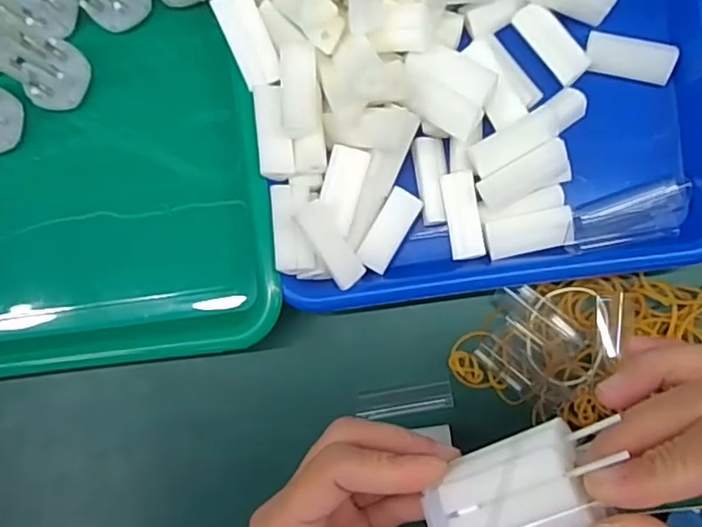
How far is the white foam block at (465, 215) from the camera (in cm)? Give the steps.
Opposite edges: (455, 172), (470, 260)
Real size ≈ 4.7 cm
Size in pixels = √((470 − 455)² + (260 − 172)²) = 89 px
Focal length ≈ 600 px
Distance from the camera = focal length × real size / size in pixels = 600 × 4.7 / 89 = 31.7 cm
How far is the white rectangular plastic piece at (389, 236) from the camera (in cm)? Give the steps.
Opposite edges: (411, 194), (366, 268)
Real size ≈ 4.6 cm
Size in pixels = √((411 − 366)² + (268 − 194)²) = 87 px
Distance from the camera = focal length × real size / size in pixels = 600 × 4.6 / 87 = 31.7 cm
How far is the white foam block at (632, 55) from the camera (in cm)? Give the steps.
Opposite edges: (585, 50), (675, 68)
Real size ≈ 4.8 cm
Size in pixels = √((675 − 585)² + (68 − 50)²) = 92 px
Distance from the camera = focal length × real size / size in pixels = 600 × 4.8 / 92 = 31.3 cm
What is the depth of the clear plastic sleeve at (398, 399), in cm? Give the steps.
Opposite edges: (354, 411), (453, 396)
Real size ≈ 5.6 cm
Size in pixels = √((453 − 354)² + (411 − 396)²) = 100 px
Distance from the camera = focal length × real size / size in pixels = 600 × 5.6 / 100 = 33.6 cm
